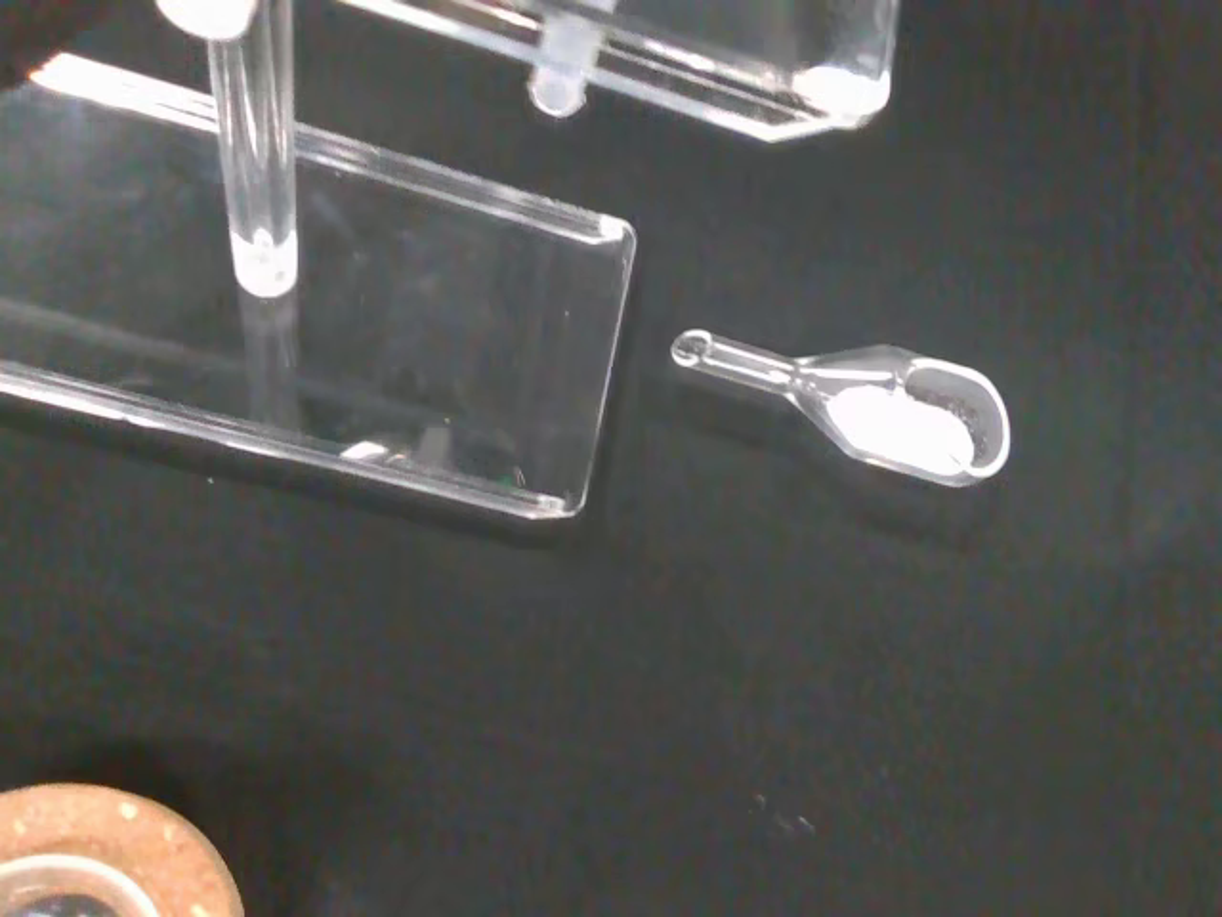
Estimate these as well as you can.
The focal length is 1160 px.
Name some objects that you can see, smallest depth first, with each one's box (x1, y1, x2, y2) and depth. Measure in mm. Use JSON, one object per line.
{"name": "clear plastic tray", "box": [338, 0, 899, 141], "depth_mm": 160}
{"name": "glass test tube", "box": [208, 0, 298, 298], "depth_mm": 226}
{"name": "round cork ring", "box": [0, 783, 242, 917], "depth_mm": 254}
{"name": "clear plastic tray", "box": [0, 55, 634, 520], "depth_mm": 331}
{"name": "clear scoop with powder", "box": [672, 331, 1010, 487], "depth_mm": 353}

